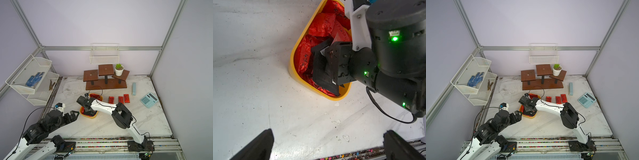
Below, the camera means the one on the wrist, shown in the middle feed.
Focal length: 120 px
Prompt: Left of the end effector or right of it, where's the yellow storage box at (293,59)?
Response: Should be left.

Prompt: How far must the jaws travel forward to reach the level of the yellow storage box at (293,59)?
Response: I'd say 14.7 centimeters.

